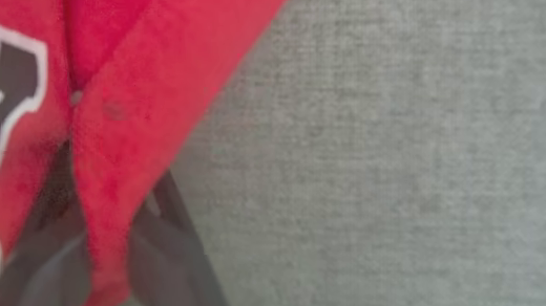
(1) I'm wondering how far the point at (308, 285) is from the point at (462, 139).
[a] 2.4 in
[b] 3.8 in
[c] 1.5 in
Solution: c
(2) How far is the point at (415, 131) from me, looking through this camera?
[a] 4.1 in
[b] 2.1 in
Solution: a
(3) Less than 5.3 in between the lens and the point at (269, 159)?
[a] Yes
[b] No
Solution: a
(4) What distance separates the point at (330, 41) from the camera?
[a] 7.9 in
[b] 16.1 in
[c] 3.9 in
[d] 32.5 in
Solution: c
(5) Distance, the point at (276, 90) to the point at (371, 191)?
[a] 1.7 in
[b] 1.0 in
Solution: b
